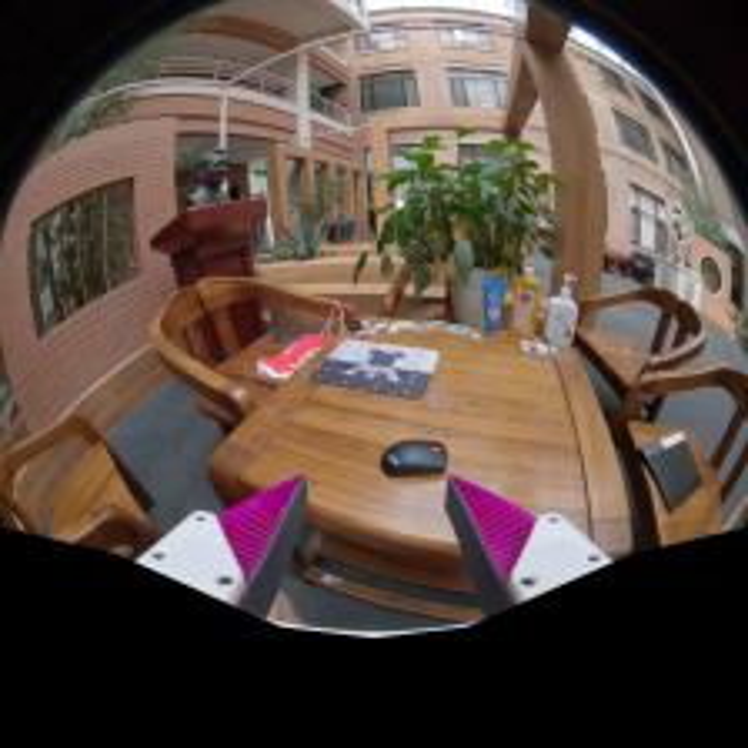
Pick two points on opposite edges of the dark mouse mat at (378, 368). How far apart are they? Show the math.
True size ≈ 23.9 cm
Endpoints: (326, 362), (429, 374)
Apparent size = √((429 - 326)² + (374 - 362)²) = 104 px
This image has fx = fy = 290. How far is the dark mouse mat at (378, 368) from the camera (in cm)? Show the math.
Depth = focal length · true size / apparent size = 290 · 23.9 / 104 = 66.6 cm
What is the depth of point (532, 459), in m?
0.391
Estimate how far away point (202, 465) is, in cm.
112.6
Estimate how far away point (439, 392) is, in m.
0.564
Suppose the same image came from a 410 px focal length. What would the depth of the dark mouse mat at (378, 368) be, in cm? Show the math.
Depth = focal length · true size / apparent size = 410 · 23.9 / 104 = 94.2 cm
